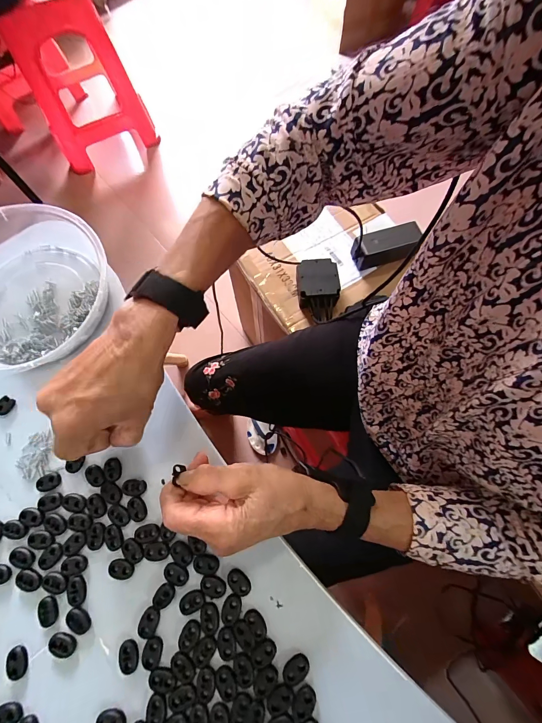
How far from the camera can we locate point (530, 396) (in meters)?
0.216

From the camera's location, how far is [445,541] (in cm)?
27.2

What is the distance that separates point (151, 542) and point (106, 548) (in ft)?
0.130

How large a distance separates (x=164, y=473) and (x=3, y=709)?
207mm

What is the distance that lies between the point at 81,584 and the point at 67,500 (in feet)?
0.237

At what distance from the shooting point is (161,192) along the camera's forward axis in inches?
61.93

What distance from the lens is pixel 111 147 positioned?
1454 millimetres

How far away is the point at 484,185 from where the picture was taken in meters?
0.211

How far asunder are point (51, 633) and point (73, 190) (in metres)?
1.559

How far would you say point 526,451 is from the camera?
23.6 cm

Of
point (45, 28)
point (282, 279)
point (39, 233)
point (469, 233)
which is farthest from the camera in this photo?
point (45, 28)

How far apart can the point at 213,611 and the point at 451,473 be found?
0.910 ft

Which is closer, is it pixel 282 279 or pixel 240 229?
pixel 240 229

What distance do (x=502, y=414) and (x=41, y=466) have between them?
407 millimetres

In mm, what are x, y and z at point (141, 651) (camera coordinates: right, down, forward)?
(-105, 237, 260)

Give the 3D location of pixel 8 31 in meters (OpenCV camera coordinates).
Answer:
(-0.906, -1.135, 1.099)

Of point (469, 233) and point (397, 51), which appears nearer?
point (397, 51)

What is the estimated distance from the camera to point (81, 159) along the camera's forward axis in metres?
1.445

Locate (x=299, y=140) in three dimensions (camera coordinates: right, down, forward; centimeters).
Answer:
(2.2, -17.3, 25.0)

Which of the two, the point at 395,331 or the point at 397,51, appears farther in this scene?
the point at 395,331

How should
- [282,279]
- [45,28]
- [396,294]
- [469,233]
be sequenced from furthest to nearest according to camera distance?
[45,28] > [282,279] > [396,294] > [469,233]

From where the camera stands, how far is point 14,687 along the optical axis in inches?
10.16

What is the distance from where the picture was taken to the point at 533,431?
221 millimetres
